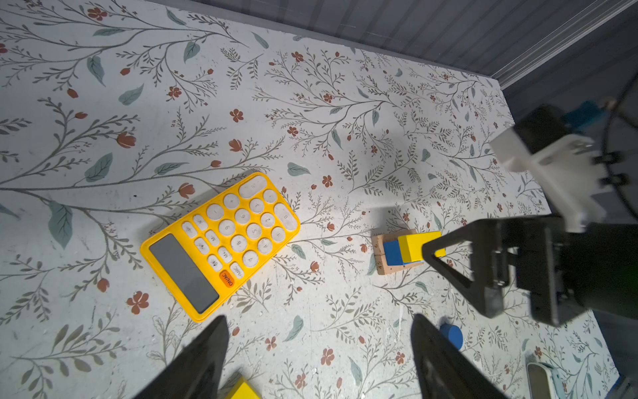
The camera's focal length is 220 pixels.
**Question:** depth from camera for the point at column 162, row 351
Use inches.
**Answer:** 8in.

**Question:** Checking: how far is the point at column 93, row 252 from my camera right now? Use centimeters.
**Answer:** 20cm.

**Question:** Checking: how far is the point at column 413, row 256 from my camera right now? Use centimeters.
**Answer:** 27cm.

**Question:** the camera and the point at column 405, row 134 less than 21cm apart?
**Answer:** Nope.

